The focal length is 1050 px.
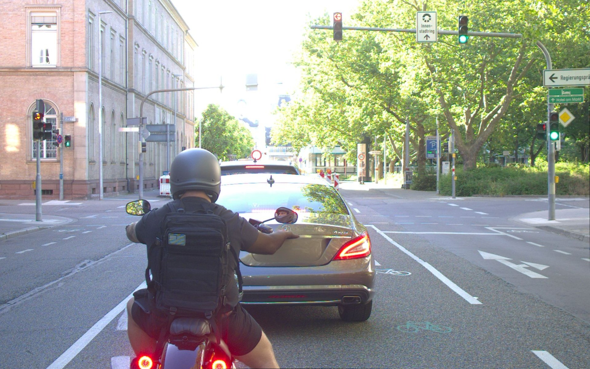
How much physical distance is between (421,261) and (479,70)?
1418 inches

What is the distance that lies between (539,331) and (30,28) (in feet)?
137

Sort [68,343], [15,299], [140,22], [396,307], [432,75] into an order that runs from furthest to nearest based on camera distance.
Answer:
1. [140,22]
2. [432,75]
3. [15,299]
4. [396,307]
5. [68,343]

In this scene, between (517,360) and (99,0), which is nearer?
(517,360)

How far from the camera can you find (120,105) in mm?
55301

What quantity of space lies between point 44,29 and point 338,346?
4221 centimetres

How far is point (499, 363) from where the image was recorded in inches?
328

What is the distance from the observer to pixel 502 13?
1916 inches

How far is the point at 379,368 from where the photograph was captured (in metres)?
8.04

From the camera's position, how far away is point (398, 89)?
69901 millimetres

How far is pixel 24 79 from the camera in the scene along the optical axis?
48341mm

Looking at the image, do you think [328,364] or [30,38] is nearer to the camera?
[328,364]

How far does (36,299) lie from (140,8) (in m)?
49.8

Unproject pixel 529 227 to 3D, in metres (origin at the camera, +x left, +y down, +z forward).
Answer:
(-6.26, 1.21, 27.81)

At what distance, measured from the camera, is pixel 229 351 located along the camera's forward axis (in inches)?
198

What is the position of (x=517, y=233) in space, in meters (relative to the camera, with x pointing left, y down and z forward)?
(-5.33, 1.25, 25.01)

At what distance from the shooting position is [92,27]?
158 feet

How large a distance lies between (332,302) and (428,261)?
319 inches

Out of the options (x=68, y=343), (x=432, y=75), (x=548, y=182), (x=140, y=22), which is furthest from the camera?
(x=140, y=22)

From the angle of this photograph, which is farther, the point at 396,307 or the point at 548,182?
the point at 548,182

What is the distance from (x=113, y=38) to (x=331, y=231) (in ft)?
152

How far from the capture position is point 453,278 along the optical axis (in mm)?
14551

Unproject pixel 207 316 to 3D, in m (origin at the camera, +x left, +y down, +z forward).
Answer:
(0.40, 0.63, 4.90)
